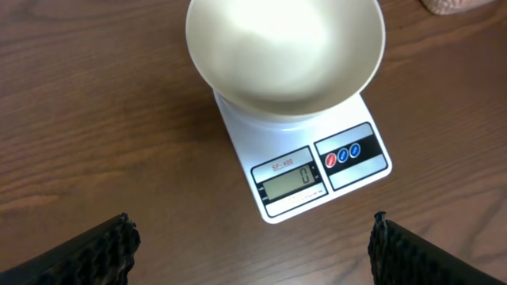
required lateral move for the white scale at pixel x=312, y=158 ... right
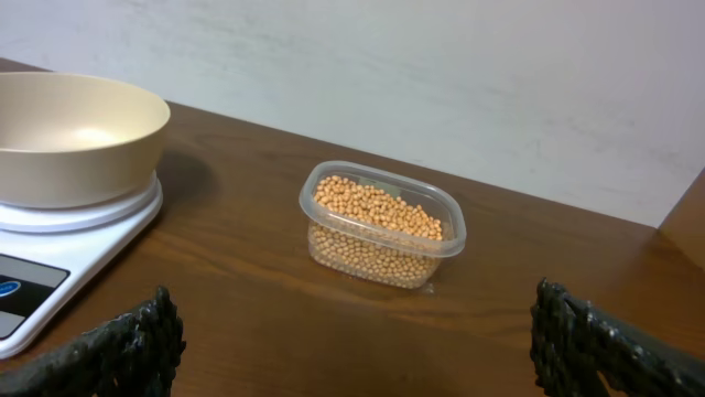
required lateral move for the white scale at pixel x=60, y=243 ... left
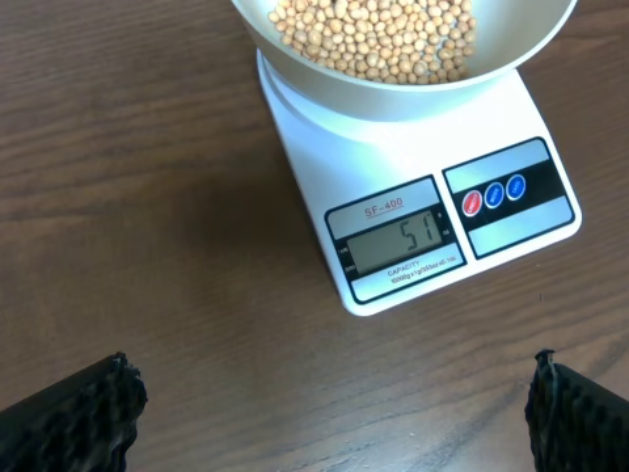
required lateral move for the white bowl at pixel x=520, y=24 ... right
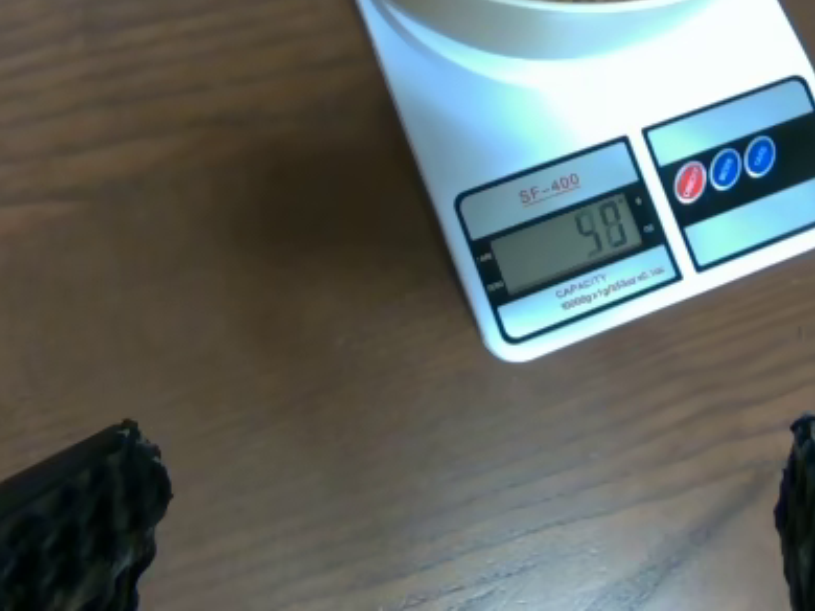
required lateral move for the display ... right
